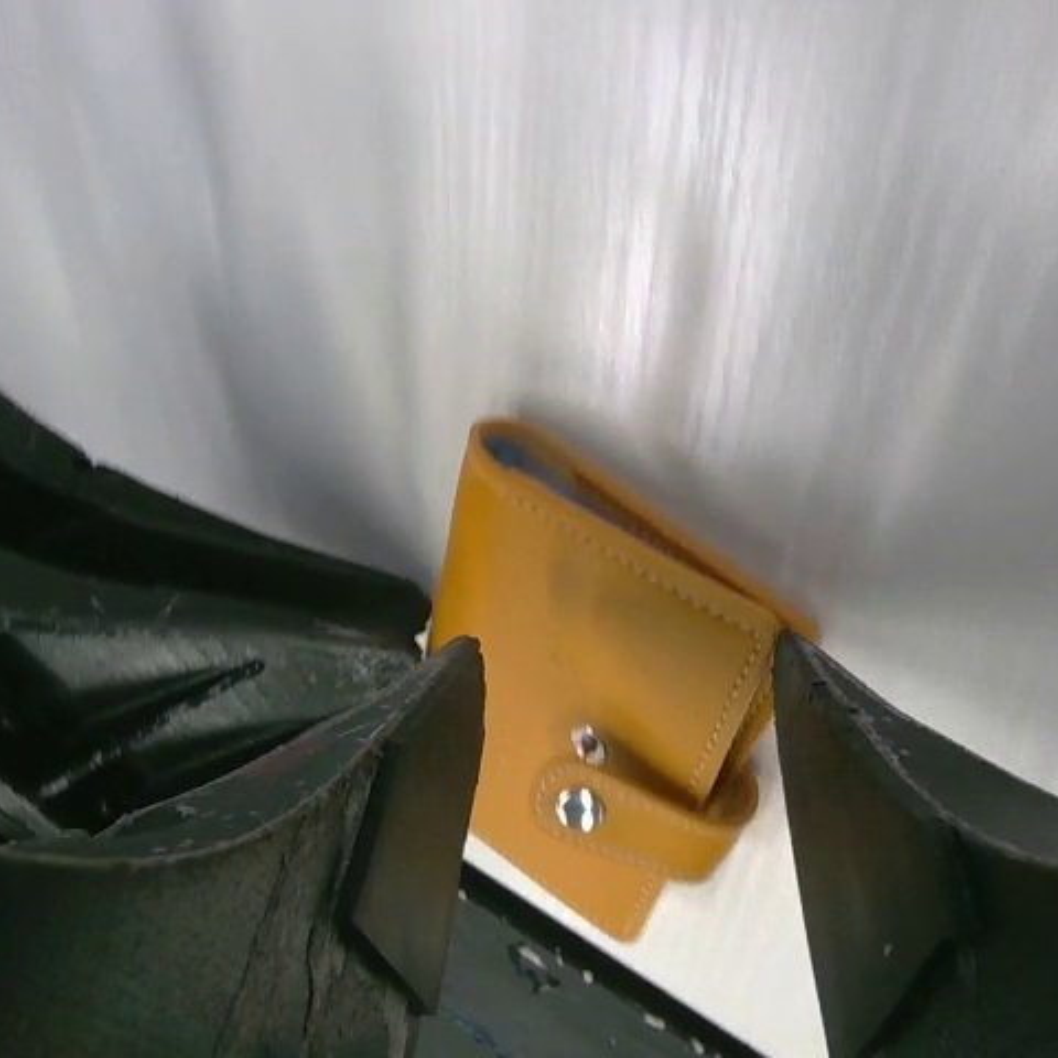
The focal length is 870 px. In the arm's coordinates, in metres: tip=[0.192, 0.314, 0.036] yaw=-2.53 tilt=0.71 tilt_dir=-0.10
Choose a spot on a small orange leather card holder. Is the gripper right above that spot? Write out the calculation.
Small orange leather card holder: pixel (624, 638)
Where the gripper would land: (653, 634)
Gap right in the picture ≈ -0.007 m
Gap up in the picture ≈ -0.003 m
Picture right, in the arm's axes = (cos(yaw), sin(yaw)) = (cos(-2.53), sin(-2.53)) = (-0.819, -0.574)
Picture up, in the arm's axes = (-sin(yaw), cos(yaw)) = (0.574, -0.819)
Move = gap right × picture right + gap up × picture up = -0.007 × (-0.819, -0.574) + (-0.003) × (0.574, -0.819) = (0.004, 0.006) m
Goal = tip + move = (0.192, 0.314) + (0.004, 0.006) = (0.196, 0.320) m
Length of the move = √(0.004² + 0.006²) = 0.007 m
Lined up (within 0.02 m)? 0.007 < 0.02, so yes
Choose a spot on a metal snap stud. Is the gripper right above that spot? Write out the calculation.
Metal snap stud: pixel (576, 805)
Where the gripper would land: (653, 634)
Gap right in the picture ≈ -0.015 m
Gap up in the picture ≈ -0.042 m
Picture right, in the arm's axes = (cos(yaw), sin(yaw)) = (cos(-2.53), sin(-2.53)) = (-0.819, -0.574)
Picture up, in the arm's axes = (-sin(yaw), cos(yaw)) = (0.574, -0.819)
Move = gap right × picture right + gap up × picture up = -0.015 × (-0.819, -0.574) + (-0.042) × (0.574, -0.819) = (-0.012, 0.043) m
Goal = tip + move = (0.192, 0.314) + (-0.012, 0.043) = (0.180, 0.357) m
Length of the move = √((-0.012)² + 0.043²) = 0.045 m
Lined up (within 0.02 m)? 0.045 ≥ 0.02, so no
